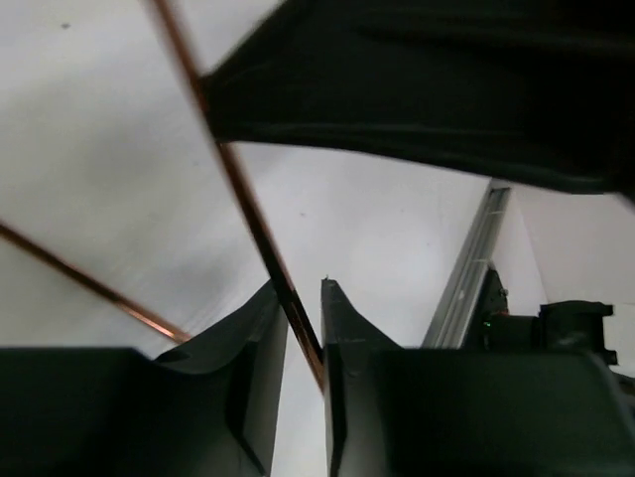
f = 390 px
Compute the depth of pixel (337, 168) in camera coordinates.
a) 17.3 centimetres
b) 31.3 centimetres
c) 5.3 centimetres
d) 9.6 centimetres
b) 31.3 centimetres
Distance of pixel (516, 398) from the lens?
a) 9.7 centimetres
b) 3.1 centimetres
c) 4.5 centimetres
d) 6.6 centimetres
b) 3.1 centimetres
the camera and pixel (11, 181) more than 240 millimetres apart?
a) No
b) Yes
a) No
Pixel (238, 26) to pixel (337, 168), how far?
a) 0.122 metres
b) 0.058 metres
a) 0.122 metres
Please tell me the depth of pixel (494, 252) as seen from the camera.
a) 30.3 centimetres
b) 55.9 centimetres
b) 55.9 centimetres
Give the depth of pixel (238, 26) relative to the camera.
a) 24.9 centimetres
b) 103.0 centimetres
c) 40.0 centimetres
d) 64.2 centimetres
a) 24.9 centimetres
